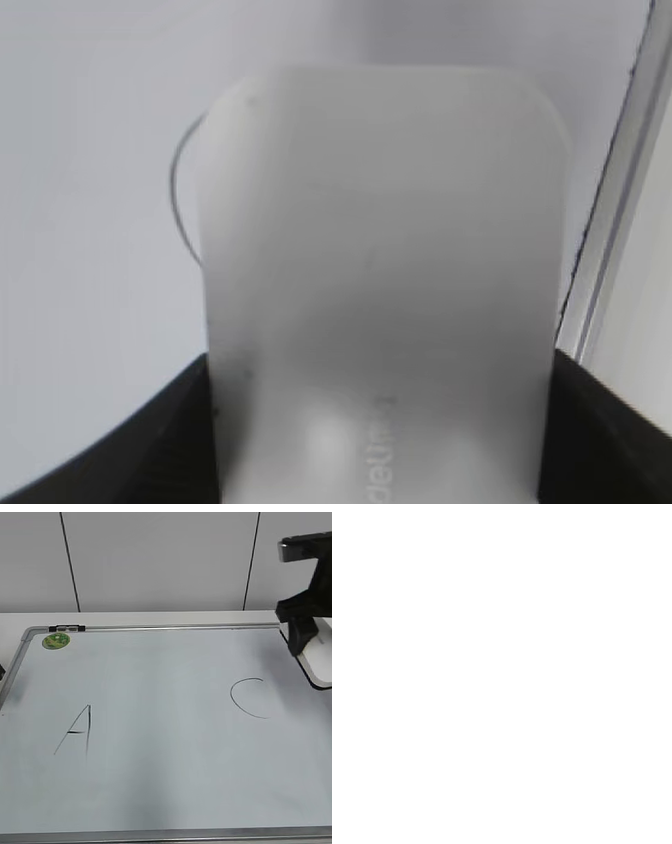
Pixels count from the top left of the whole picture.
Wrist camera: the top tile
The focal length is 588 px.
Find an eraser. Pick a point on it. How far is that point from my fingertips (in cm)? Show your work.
Where the fingertips would meet: pixel (379, 390), depth ≈ 12.1 cm
Eraser: pixel (376, 313), depth ≈ 10.2 cm
Ahead = object depth - fingertip depth = 10.2 - 12.1 = -1.9 cm
Right of the fingertips ≈ 0.0 cm
Down from the fingertips ≈ -1.7 cm
Total distance = √(ahead² + right² + down²) = √((-1.9)² + 0.0² + (-1.7)²) = 2.5 cm
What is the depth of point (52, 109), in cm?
23.3
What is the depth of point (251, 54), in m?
0.233
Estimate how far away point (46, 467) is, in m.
0.252
